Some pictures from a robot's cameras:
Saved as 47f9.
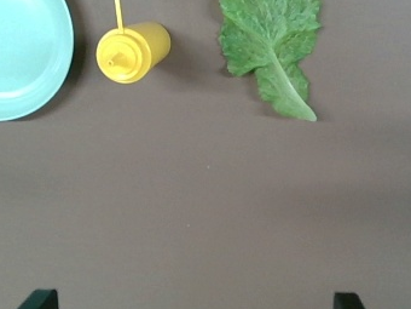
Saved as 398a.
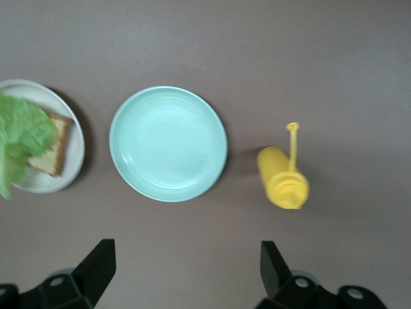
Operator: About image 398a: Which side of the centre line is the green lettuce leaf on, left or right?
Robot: Left
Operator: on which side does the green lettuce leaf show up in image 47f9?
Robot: Right
